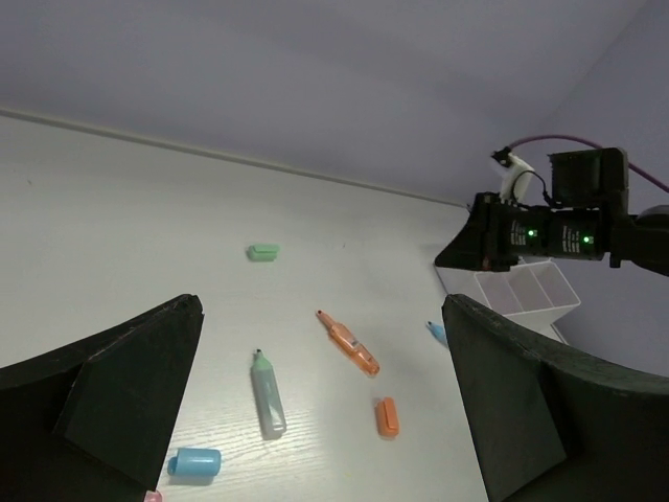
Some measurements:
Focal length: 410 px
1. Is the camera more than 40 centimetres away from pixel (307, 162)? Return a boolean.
true
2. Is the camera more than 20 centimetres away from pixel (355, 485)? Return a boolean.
true
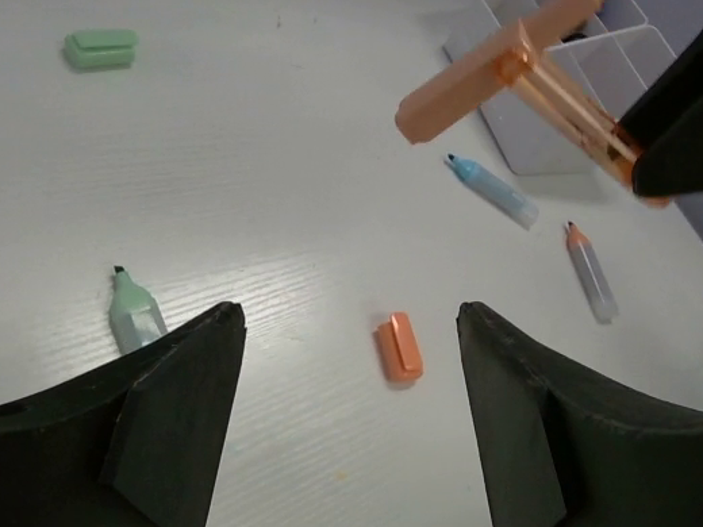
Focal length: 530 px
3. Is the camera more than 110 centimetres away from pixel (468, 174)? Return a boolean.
false
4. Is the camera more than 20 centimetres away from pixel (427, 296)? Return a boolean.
true
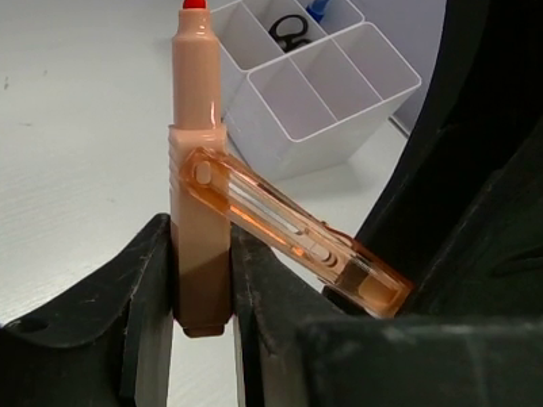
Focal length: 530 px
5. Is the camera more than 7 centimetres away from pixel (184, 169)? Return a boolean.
true
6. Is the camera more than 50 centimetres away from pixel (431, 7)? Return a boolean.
true
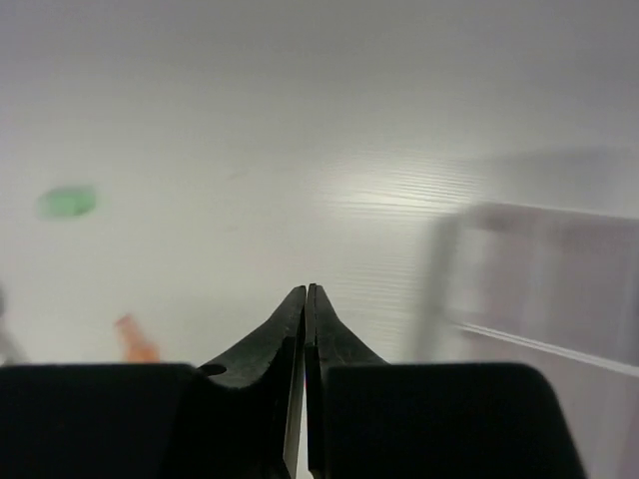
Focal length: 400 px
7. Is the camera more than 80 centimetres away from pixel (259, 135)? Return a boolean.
false
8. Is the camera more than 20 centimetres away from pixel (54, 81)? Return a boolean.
true
